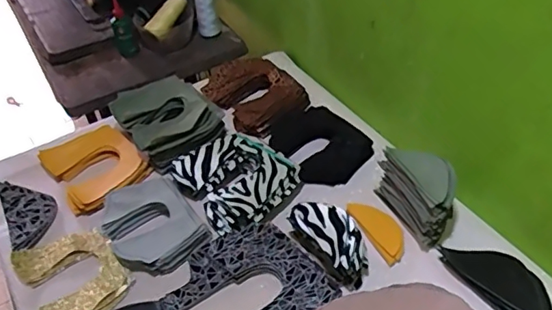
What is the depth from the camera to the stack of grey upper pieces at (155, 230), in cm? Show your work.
Edge pixels: (111, 192), (176, 269)
Physical size across the view ~ 14.2 cm
Apparent size = sqrt((176 - 111)**2 + (269 - 192)**2) = 101 px
Focal length ~ 530 px
Distance = focal length * physical size / apparent size = 530 * 14.2 / 101 = 74.5 cm
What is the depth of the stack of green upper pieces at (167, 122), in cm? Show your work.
Edge pixels: (136, 146), (212, 102)
Physical size across the view ~ 14.7 cm
Apparent size = sqrt((212 - 136)**2 + (146 - 102)**2) = 88 px
Distance = focal length * physical size / apparent size = 530 * 14.7 / 88 = 88.5 cm
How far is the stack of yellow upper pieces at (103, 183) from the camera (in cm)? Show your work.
Edge pixels: (70, 208), (146, 157)
Physical size across the view ~ 14.7 cm
Apparent size = sqrt((146 - 70)**2 + (208 - 157)**2) = 92 px
Distance = focal length * physical size / apparent size = 530 * 14.7 / 92 = 84.7 cm
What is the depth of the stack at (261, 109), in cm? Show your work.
Edge pixels: (210, 71), (268, 134)
Physical size across the view ~ 15.1 cm
Apparent size = sqrt((268 - 210)**2 + (134 - 71)**2) = 86 px
Distance = focal length * physical size / apparent size = 530 * 15.1 / 86 = 93.1 cm
